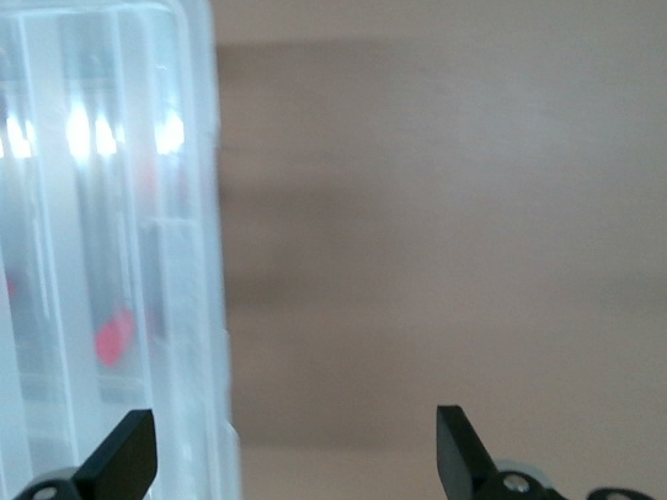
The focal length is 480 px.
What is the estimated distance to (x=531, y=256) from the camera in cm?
46.5

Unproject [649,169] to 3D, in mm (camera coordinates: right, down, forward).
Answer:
(294, -75, 441)

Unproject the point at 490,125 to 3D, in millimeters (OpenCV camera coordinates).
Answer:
(148, -118, 448)

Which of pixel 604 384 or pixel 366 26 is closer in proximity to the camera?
pixel 366 26

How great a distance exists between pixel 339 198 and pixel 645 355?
1.111ft

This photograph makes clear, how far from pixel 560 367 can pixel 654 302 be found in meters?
0.108

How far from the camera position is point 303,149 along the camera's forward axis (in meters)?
0.467

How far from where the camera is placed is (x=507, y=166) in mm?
453

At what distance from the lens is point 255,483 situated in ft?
1.734

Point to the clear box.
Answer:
(68, 129)

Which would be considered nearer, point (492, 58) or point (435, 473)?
point (492, 58)

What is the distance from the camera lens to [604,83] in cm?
43.2

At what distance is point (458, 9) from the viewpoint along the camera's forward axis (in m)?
0.433

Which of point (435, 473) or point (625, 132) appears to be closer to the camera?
point (625, 132)

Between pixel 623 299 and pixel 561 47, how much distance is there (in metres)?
0.247

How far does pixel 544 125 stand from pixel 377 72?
0.539 ft

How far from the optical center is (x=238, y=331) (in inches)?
19.75

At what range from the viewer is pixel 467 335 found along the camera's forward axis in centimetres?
48.3
